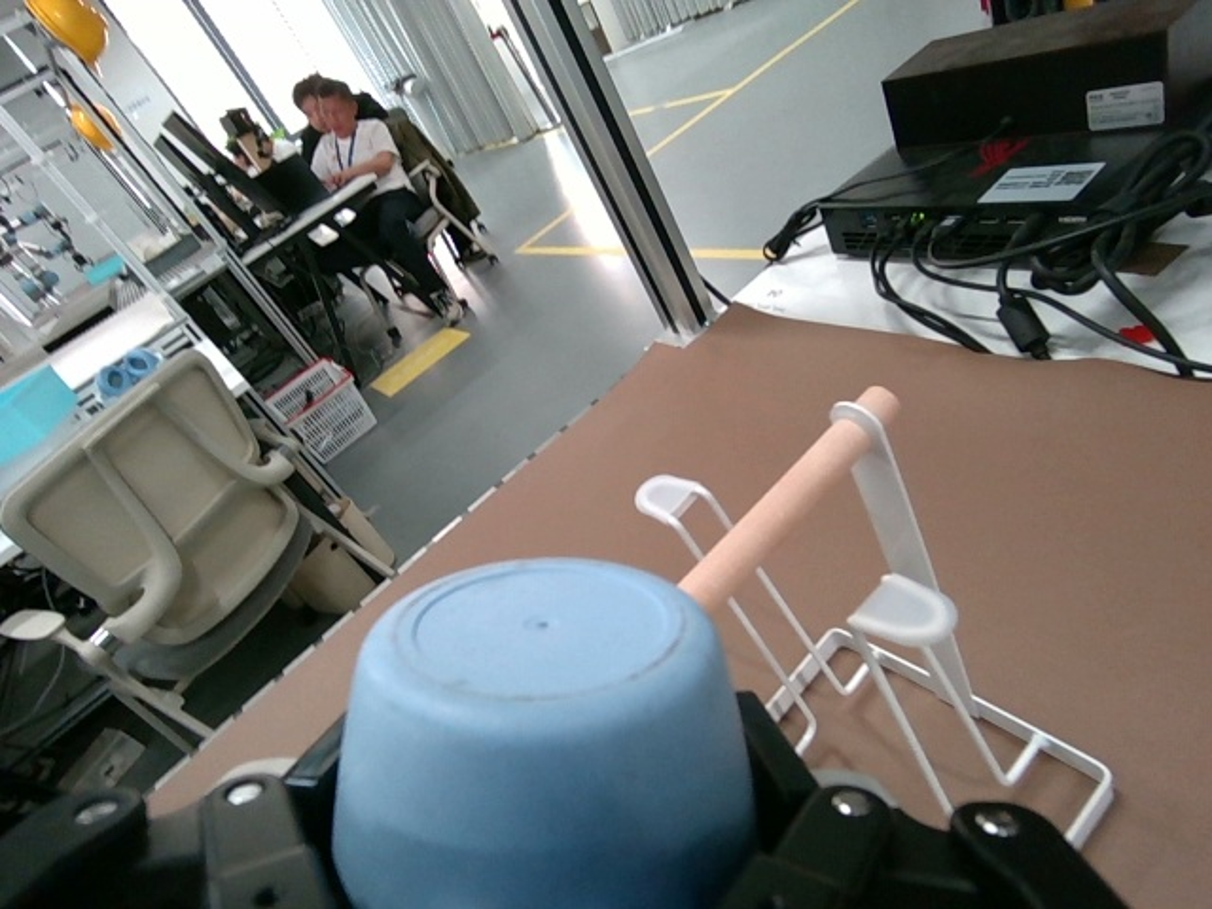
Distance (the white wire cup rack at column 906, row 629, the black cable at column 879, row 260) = 0.539 m
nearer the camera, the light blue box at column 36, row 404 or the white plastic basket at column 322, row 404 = The light blue box
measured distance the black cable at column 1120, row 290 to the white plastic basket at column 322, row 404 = 3.070 m
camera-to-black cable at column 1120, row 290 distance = 0.401 m
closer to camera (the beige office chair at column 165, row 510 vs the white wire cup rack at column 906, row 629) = The white wire cup rack
